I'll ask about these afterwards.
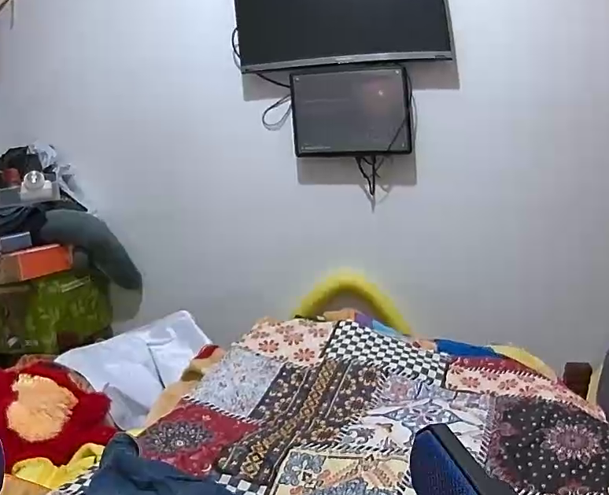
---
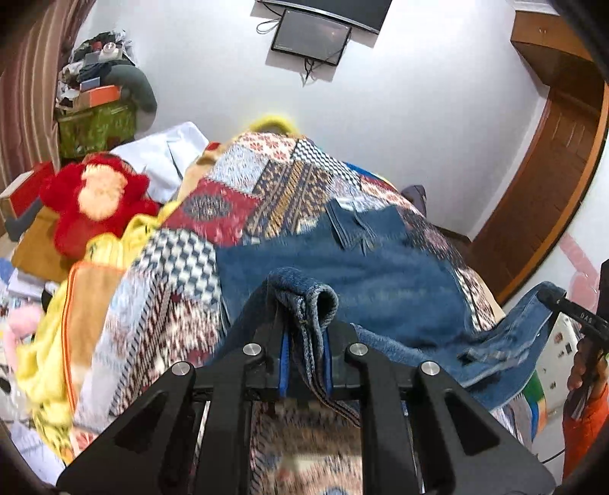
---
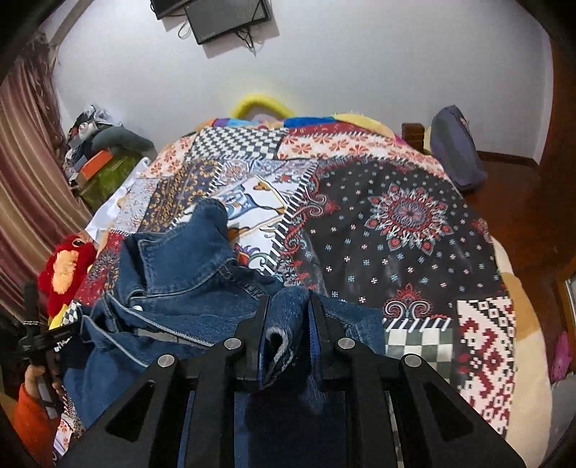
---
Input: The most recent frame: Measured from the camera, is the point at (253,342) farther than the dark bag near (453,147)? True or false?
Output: false
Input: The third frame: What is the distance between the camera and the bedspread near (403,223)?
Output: 0.22 metres
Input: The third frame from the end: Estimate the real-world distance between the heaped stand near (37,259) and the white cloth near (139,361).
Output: 0.74 metres
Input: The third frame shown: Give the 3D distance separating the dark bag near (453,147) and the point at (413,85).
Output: 0.41 metres
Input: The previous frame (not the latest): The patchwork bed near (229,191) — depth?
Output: 0.51 metres
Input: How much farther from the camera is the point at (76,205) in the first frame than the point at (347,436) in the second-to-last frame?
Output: 1.61 metres
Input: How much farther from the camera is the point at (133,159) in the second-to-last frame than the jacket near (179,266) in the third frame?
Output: 0.30 metres
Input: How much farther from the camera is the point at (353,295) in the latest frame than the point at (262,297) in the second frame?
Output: 0.08 metres
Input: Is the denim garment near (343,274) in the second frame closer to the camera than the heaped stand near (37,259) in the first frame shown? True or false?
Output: true
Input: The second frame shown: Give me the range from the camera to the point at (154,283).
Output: 0.26 metres
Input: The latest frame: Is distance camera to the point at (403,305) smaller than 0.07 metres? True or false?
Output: false
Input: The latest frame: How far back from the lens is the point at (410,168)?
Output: 0.28 metres
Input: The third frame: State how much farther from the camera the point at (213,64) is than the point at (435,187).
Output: 0.64 metres
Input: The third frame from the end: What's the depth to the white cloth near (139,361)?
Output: 1.06 metres
